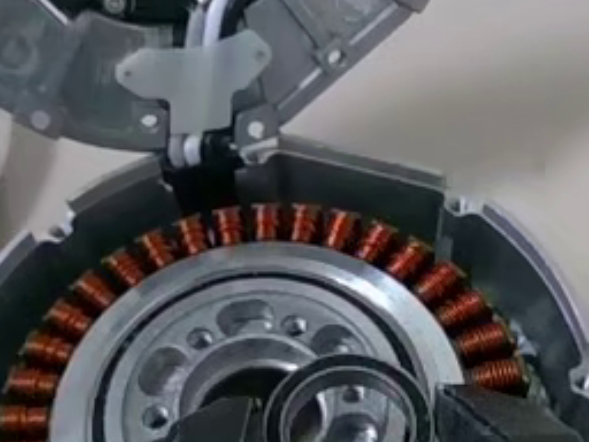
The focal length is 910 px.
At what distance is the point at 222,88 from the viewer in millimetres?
147

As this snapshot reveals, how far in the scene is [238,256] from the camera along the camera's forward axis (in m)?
0.144

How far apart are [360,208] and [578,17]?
0.293 ft

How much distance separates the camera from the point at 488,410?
92 millimetres

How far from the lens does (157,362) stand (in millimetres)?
133

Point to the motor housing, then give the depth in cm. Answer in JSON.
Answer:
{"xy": [169, 341], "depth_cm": 13.4}

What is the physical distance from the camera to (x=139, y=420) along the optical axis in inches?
4.97

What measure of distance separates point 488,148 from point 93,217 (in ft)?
0.274

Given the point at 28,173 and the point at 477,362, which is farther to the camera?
the point at 28,173

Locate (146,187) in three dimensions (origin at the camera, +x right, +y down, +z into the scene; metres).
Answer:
(-0.025, -0.005, 0.150)

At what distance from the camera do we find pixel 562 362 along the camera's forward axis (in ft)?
0.422

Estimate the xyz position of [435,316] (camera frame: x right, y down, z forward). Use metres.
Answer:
(0.021, 0.014, 0.136)

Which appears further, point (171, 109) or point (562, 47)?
point (562, 47)

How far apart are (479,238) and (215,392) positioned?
47 millimetres

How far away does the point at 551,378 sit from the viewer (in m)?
0.131

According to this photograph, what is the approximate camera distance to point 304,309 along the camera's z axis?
5.37 inches

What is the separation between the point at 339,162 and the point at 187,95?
2.7cm

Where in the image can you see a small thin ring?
[341,431]
